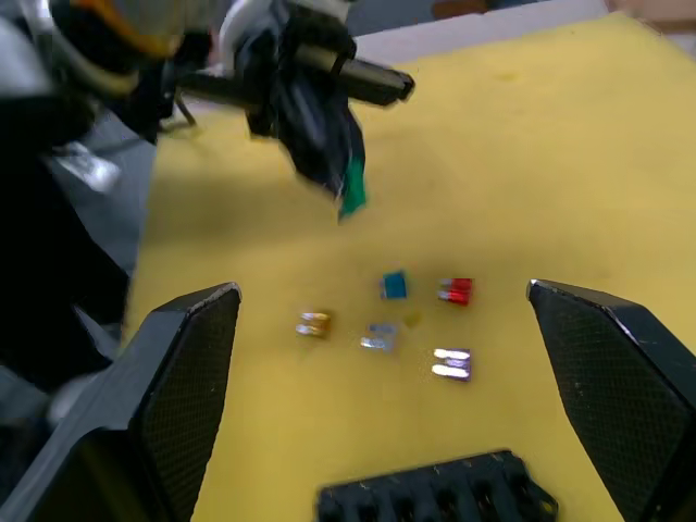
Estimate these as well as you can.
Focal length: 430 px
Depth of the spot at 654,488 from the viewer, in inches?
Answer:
2.5 inches.
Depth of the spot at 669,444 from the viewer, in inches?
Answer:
2.4 inches.
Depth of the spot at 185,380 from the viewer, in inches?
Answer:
2.8 inches.
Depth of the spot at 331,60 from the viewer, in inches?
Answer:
8.0 inches.
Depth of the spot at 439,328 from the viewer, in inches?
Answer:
9.8 inches.
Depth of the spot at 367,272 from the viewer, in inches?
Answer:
11.1 inches.
